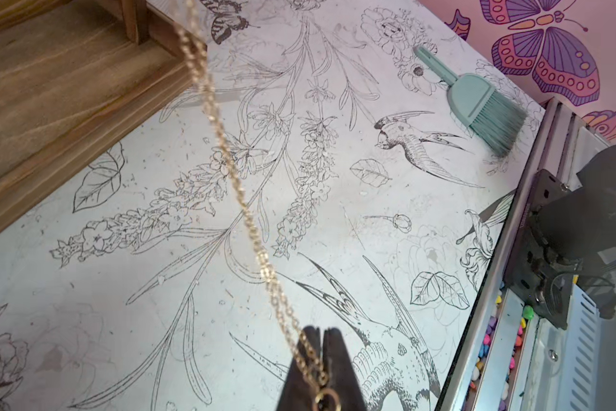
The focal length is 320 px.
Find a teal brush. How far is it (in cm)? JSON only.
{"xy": [494, 116], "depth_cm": 47.5}
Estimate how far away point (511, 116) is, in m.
0.487
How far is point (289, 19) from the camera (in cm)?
44.2
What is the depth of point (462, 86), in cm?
49.0
